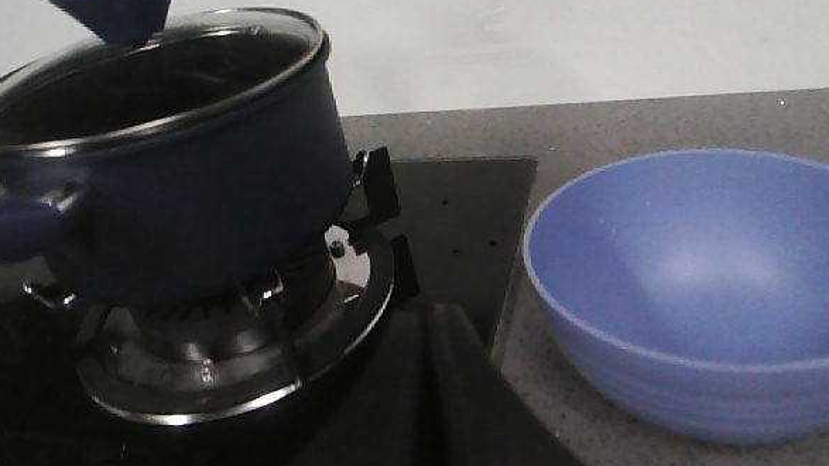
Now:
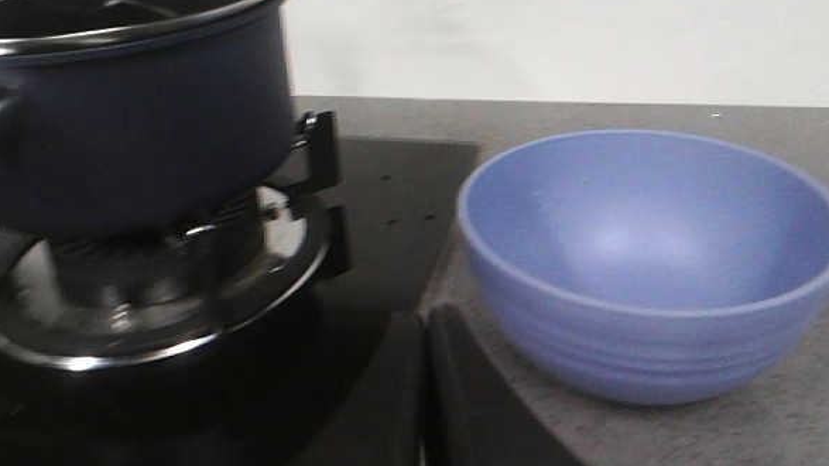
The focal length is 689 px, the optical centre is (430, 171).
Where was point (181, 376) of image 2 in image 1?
[267, 432]
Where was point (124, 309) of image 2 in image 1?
[209, 365]
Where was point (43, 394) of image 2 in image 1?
[140, 459]
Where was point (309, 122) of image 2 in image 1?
[363, 160]
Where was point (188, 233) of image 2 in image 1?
[259, 297]
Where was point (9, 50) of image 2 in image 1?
[71, 149]
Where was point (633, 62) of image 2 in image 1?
[688, 52]
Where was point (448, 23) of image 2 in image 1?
[492, 32]
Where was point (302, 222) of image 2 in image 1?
[368, 257]
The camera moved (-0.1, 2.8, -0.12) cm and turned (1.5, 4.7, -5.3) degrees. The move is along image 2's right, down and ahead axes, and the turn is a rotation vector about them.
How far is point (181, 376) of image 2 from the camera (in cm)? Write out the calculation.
Match in image 1: (267, 432)
Lens distortion: small
Corrected for the turn = (267, 432) rotated by (-1.5, -4.7, 5.3) degrees = (179, 440)
Parallax in y = 440 − 376 = 64 px
Pixels from centre = 440 − 171 = 269 px
Depth = (focal length × move down − pixels from centre × move ahead) ÷ parallax = (689 × 2.8 − 269 × (-0.12)) ÷ 64 = (1929.2 − (-32.28)) ÷ 64 = 1961.48 ÷ 64 = 30.6 cm
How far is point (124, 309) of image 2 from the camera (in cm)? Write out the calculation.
Match in image 1: (209, 365)
Lens distortion: small
Corrected for the turn = (209, 365) rotated by (-1.5, -4.7, 5.3) degrees = (124, 366)
Parallax in y = 366 − 309 = 57 px
Pixels from centre = 366 − 171 = 195 px
Depth = (focal length × move down − pixels from centre × move ahead) ÷ parallax = (689 × 2.8 − 195 × (-0.12)) ÷ 57 = (1929.2 − (-23.4)) ÷ 57 = 1952.6 ÷ 57 = 34.3 cm
